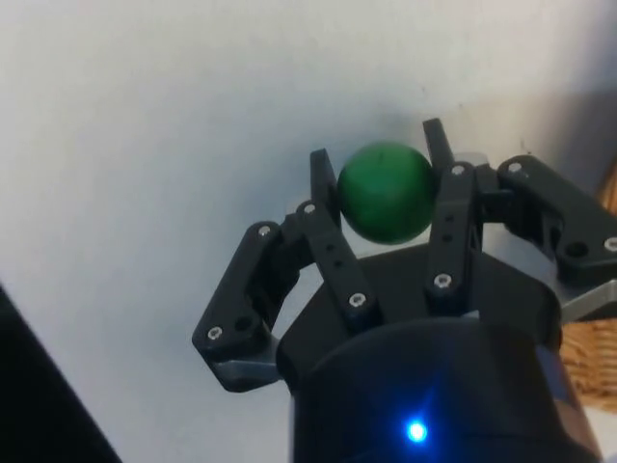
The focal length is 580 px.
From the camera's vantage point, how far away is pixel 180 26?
0.269m

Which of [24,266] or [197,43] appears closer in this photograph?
[197,43]

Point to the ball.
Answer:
(387, 191)

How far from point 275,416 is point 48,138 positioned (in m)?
0.265

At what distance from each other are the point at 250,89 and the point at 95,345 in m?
0.240

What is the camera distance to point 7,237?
1.200ft

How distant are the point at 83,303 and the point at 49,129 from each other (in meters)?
0.132

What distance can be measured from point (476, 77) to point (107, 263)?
0.244 metres

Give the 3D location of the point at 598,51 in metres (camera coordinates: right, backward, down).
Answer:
(0.126, -0.258, -0.083)

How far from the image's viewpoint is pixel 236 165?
1.032 ft

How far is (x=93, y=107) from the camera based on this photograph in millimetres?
301

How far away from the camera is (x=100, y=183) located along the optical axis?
1.089 ft

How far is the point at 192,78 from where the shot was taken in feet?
0.936

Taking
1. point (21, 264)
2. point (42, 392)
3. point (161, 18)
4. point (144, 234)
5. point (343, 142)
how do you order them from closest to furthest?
point (161, 18)
point (343, 142)
point (144, 234)
point (21, 264)
point (42, 392)

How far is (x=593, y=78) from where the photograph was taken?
0.874ft

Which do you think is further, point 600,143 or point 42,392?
point 42,392

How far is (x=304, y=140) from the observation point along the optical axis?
0.301 m

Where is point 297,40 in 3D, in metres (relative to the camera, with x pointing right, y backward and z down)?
(-0.006, -0.268, -0.092)
